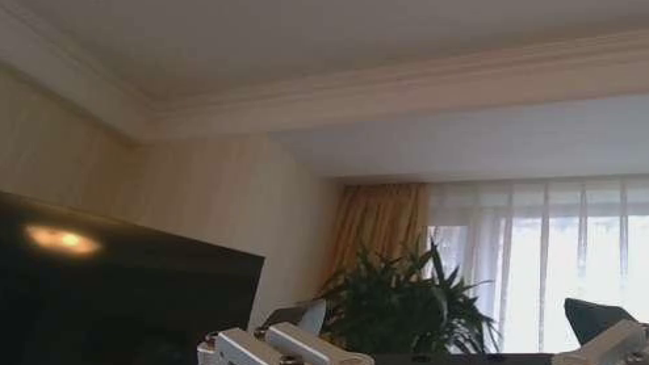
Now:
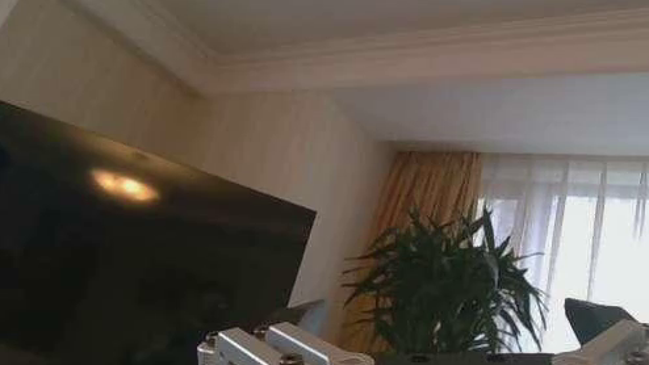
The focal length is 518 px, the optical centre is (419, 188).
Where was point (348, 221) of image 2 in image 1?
[299, 260]
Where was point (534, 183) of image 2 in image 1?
[480, 209]
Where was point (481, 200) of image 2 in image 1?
[430, 230]
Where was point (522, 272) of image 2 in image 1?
[472, 301]
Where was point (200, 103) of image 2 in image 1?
[138, 151]
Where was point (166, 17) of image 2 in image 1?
[96, 68]
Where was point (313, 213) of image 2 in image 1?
[261, 258]
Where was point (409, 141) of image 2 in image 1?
[355, 176]
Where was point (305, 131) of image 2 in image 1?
[248, 175]
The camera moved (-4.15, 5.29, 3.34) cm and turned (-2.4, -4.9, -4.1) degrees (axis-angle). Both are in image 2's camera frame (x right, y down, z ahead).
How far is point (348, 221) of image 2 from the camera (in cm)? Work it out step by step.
In image 1: (299, 260)
Lens distortion: small
With the camera's turn undone = (299, 260) rotated by (2.4, 4.9, 4.1) degrees = (341, 230)
Shift in y = 230 - 221 = 9 px, too small to triangulate
Depth by eye: about 261.2 cm
